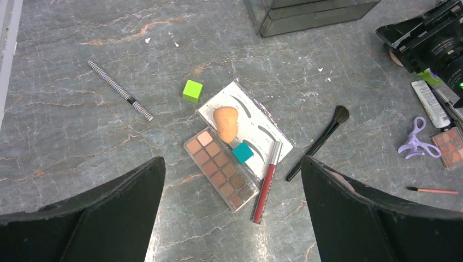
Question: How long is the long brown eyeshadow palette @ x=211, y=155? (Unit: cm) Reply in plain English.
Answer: The object referred to as the long brown eyeshadow palette @ x=211, y=155 is roughly 13.0 centimetres long.

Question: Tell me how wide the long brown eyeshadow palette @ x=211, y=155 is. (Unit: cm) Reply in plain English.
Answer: The width across the long brown eyeshadow palette @ x=211, y=155 works out to 5.1 centimetres.

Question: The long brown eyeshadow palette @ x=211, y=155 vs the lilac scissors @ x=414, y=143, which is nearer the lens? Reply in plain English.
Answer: Comparing the long brown eyeshadow palette @ x=211, y=155 with the lilac scissors @ x=414, y=143, the nearer to the camera is the long brown eyeshadow palette.

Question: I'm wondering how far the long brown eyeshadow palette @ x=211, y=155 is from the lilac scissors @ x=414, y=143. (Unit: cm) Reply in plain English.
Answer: The straight-line distance between the lilac scissors @ x=414, y=143 and the long brown eyeshadow palette @ x=211, y=155 is 37.6 centimetres.

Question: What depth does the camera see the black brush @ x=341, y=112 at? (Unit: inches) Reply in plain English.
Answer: The distance between the lens and the black brush @ x=341, y=112 is 16.7 inches.

